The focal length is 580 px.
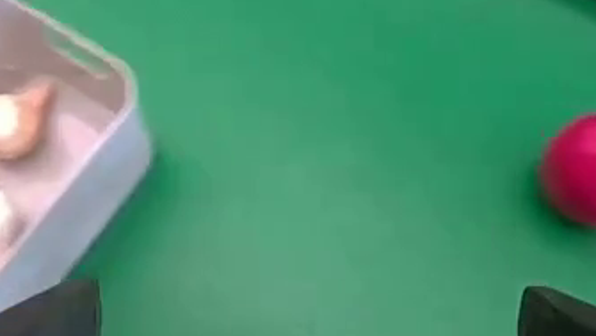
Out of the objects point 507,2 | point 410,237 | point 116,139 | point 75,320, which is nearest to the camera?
point 75,320

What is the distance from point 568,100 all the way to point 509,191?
0.080 metres

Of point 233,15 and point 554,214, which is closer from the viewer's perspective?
point 554,214

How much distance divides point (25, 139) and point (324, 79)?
8.20 inches

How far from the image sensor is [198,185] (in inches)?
15.31

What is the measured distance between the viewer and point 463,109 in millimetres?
405

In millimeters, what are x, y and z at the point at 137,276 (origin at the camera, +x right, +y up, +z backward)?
(-104, -71, -366)

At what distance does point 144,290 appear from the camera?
0.362m

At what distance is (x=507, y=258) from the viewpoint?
364 millimetres

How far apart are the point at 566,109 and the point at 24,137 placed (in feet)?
1.192

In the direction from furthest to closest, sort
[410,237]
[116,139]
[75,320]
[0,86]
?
[0,86], [410,237], [116,139], [75,320]

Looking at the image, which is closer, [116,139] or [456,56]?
[116,139]

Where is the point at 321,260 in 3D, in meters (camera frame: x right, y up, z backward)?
(0.014, -0.059, -0.367)

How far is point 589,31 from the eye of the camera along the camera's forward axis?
42.6cm

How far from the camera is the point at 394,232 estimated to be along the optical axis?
37.3cm

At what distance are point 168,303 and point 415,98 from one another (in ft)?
0.712

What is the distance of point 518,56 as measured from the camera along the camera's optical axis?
0.420 m

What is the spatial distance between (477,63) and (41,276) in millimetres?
321

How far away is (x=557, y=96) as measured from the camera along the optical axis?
407 mm

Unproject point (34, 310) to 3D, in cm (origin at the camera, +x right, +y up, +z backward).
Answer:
(-4.0, -2.2, -8.4)

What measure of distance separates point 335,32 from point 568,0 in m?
0.169

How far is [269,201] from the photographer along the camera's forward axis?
15.08 inches

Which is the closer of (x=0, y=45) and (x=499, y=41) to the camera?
(x=0, y=45)
